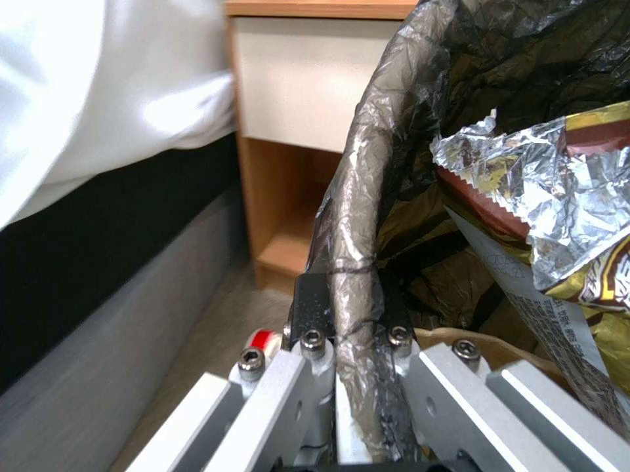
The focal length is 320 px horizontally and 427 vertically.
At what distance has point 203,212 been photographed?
0.52m

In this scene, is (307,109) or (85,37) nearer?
(85,37)

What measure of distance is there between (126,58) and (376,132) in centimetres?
30.4

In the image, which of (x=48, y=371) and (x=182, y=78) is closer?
(x=48, y=371)

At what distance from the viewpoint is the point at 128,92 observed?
0.32m

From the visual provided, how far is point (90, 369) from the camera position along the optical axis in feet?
1.15

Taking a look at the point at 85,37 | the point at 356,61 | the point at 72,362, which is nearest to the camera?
the point at 85,37

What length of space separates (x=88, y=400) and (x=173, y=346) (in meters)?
0.14

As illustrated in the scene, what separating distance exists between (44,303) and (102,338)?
0.229ft

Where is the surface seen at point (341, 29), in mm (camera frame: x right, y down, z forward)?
(33, -188, 387)

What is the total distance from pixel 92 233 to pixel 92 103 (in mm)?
105

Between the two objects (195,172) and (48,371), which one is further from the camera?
(195,172)

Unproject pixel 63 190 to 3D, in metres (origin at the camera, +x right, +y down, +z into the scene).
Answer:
(-0.230, -0.034, 0.296)

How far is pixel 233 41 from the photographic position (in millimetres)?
449

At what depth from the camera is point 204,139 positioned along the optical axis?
1.535ft

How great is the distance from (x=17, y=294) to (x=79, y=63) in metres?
0.16

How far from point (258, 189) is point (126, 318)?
0.29 meters

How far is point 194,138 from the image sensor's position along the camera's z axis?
43.5 centimetres

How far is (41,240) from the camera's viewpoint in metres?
0.29

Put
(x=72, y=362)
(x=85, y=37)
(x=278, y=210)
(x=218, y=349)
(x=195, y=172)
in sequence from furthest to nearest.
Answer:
(x=278, y=210)
(x=218, y=349)
(x=195, y=172)
(x=72, y=362)
(x=85, y=37)

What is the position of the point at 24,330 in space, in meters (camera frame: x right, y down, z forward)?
(-0.260, 0.061, 0.291)

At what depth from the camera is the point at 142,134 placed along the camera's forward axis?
0.34 meters

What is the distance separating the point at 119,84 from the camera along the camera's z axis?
1.023ft
